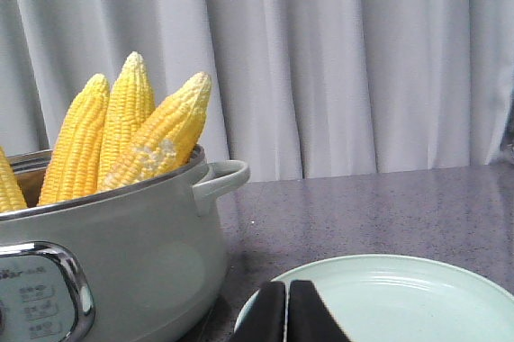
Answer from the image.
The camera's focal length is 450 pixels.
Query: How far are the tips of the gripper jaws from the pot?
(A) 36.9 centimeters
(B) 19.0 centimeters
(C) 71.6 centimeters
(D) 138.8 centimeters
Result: B
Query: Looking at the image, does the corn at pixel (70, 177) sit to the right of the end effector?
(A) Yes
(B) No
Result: B
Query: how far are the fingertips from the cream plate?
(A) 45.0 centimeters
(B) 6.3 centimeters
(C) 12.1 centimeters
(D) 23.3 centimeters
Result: D
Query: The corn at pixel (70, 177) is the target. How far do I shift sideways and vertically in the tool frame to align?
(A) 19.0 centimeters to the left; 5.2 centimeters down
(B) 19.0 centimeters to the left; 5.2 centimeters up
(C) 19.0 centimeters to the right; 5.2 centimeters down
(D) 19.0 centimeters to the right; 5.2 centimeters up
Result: A
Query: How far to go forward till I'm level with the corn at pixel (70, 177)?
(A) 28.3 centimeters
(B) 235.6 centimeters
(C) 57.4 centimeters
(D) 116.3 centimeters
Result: A
